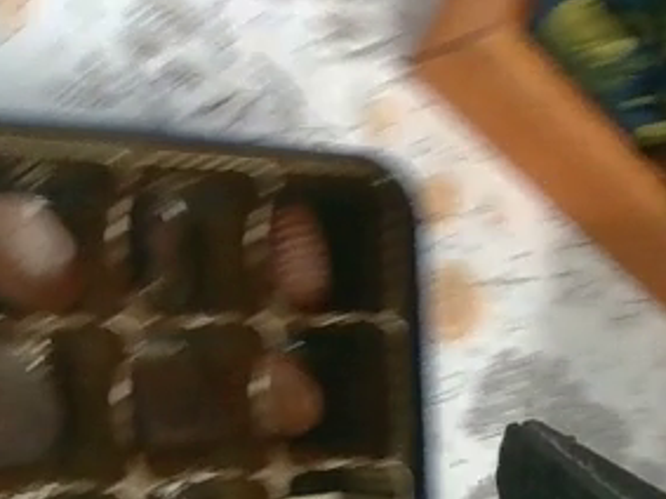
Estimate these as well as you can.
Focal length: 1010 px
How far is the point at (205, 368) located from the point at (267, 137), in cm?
9.6 cm
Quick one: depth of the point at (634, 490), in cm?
11.4 cm
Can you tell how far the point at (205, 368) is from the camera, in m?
0.278 m
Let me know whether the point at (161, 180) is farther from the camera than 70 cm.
no
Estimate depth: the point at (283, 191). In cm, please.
29.5 cm
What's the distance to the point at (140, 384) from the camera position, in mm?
267 mm
